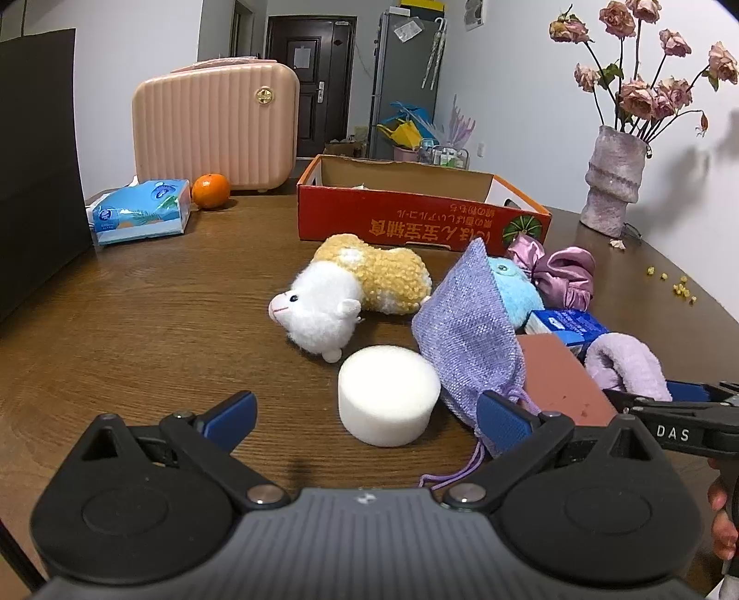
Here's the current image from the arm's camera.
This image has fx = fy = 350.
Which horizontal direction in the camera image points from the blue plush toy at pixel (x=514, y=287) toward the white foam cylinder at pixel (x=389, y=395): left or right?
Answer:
Left.
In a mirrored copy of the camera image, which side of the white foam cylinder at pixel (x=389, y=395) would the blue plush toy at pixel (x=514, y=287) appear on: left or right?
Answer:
Left.
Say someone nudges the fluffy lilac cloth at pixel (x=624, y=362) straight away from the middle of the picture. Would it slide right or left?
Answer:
Right.
